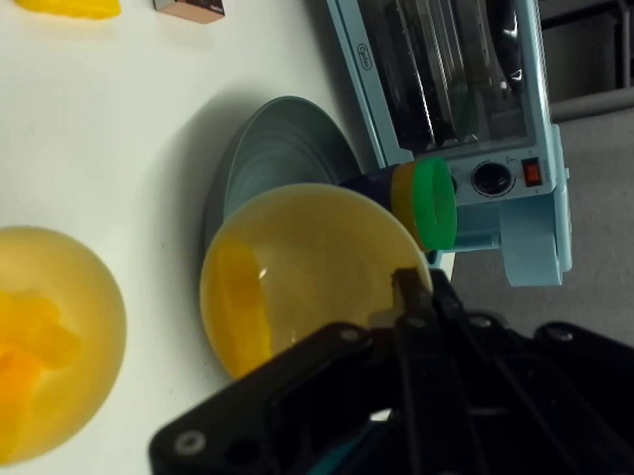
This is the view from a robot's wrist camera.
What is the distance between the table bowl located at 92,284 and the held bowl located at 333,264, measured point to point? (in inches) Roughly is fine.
4 inches

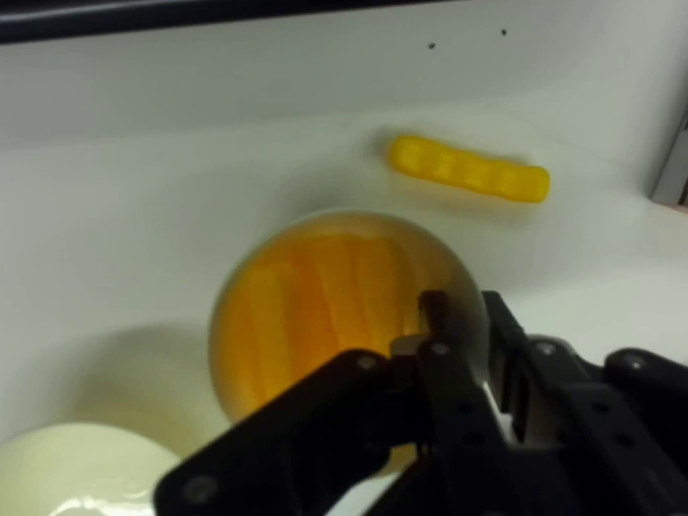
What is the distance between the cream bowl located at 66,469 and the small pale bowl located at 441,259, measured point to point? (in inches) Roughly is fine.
5 inches

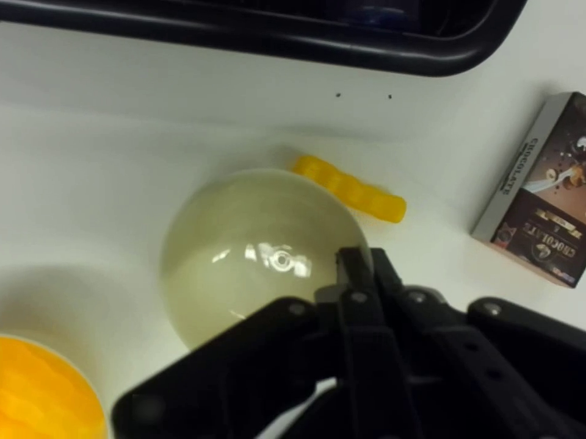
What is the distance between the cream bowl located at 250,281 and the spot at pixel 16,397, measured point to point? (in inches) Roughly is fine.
4 inches

